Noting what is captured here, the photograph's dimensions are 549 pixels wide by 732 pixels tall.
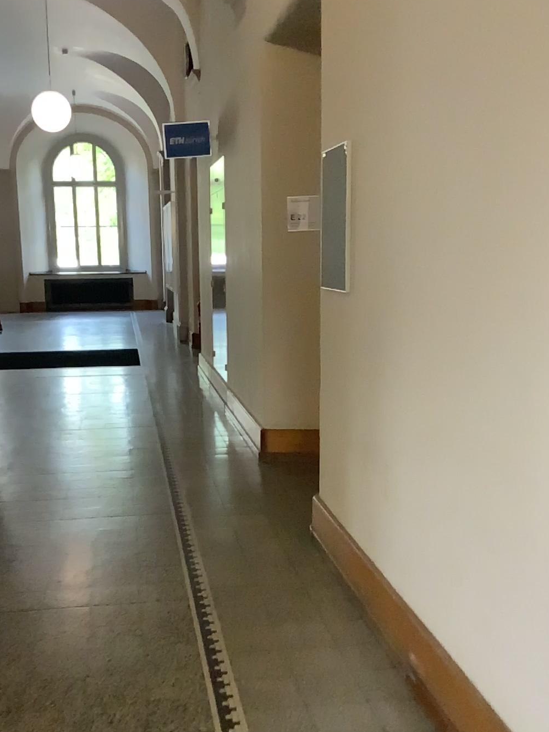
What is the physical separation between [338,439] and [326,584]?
629 mm

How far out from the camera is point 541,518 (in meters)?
2.04

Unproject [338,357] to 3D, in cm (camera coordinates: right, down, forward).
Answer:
(28, -4, 385)

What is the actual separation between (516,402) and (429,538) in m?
0.80

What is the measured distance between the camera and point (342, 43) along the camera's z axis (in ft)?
12.0

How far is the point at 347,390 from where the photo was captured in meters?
3.75

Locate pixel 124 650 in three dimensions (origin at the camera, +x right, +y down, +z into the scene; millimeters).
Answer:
(-540, 1024, 3094)

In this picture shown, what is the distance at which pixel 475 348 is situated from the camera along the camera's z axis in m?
2.40

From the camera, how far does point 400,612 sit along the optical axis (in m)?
3.06

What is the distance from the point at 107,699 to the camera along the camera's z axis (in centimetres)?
274

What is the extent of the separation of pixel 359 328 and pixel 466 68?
131 cm

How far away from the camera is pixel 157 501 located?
16.1 ft

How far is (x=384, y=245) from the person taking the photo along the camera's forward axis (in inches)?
125

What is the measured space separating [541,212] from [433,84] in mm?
803

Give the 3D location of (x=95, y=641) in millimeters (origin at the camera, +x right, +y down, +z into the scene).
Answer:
(-658, 1016, 3157)

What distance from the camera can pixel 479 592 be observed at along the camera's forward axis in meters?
2.41

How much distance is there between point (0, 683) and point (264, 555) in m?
1.53
